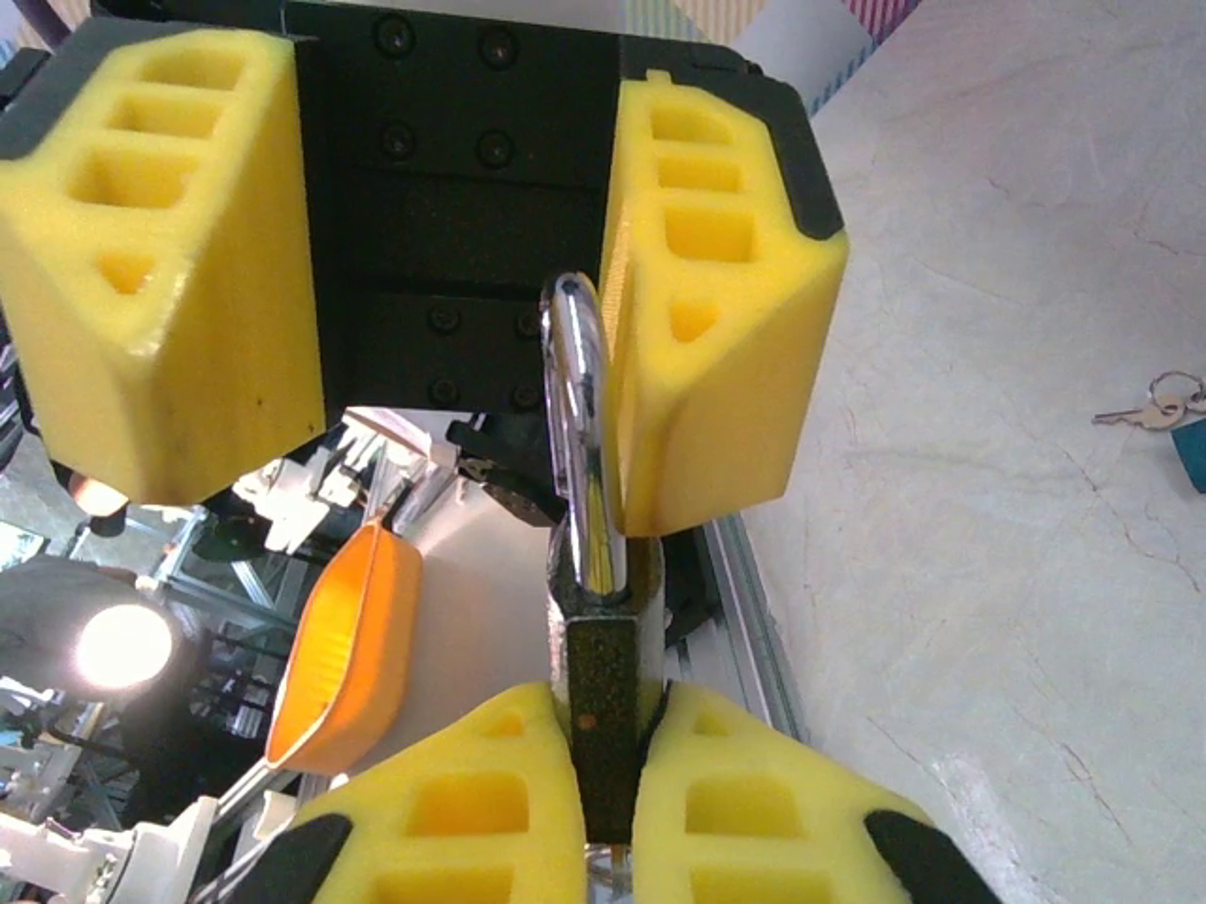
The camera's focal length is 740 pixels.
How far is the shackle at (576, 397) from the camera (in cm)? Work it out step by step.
Real span: about 3.2 cm
Edges: (564, 274), (597, 596)
Span in pixels = sqrt((597 - 564)^2 + (596 - 274)^2) = 324 px
Distance from the camera = focal length * real span / span in pixels = 740 * 3.2 / 324 = 7.3 cm
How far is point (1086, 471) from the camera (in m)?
0.283
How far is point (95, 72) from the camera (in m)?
0.084
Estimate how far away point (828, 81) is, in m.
0.622
